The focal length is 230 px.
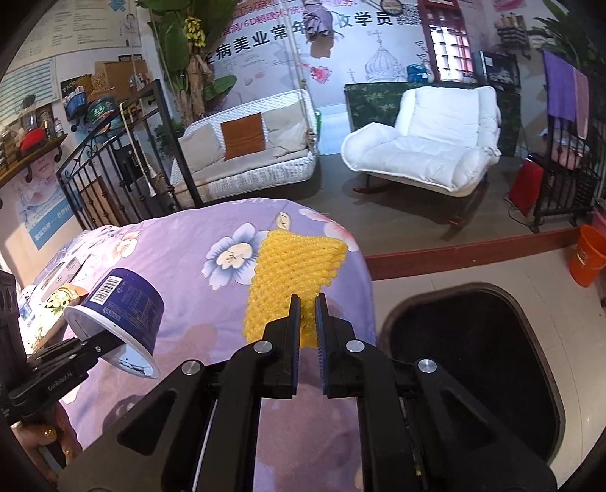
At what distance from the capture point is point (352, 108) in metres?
1.81

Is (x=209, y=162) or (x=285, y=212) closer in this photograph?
(x=285, y=212)

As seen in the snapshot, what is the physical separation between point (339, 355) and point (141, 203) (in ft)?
4.47

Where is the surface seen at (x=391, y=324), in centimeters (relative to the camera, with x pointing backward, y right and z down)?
(-25.0, 9.9, 9.3)

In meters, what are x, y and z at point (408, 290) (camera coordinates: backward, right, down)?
(-0.979, 0.459, 0.207)

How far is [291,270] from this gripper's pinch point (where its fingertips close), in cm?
2.6

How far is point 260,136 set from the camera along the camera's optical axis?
167.7cm

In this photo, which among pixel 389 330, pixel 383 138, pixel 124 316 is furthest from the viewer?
pixel 383 138

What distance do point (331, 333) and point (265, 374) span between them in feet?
0.10

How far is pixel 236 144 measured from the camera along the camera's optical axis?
171.1 centimetres

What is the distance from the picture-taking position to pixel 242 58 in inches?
72.43

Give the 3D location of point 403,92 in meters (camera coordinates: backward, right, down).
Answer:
(-1.457, 0.770, -1.215)

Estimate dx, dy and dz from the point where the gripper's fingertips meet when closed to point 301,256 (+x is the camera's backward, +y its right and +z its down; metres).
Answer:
(-0.014, -0.005, -0.030)

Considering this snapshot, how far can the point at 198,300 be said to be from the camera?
1.020 feet

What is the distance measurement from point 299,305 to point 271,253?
0.05m

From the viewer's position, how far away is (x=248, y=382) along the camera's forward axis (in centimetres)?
6.0

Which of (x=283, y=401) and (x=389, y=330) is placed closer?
(x=283, y=401)

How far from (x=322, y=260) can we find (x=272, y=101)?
1.84 metres

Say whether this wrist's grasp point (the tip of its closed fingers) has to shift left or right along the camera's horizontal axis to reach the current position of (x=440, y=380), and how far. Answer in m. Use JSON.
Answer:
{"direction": "right", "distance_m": 0.041}

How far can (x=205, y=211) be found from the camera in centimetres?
50.2

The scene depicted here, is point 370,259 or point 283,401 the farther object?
point 370,259

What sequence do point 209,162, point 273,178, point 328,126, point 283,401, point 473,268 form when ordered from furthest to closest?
point 328,126
point 209,162
point 273,178
point 473,268
point 283,401

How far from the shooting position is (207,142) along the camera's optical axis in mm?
1708

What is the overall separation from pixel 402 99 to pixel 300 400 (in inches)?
77.39

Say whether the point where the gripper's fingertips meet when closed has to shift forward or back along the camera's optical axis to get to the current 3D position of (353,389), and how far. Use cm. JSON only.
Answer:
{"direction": "back", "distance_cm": 6.6}

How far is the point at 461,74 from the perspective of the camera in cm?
155.2

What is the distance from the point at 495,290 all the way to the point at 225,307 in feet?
1.23
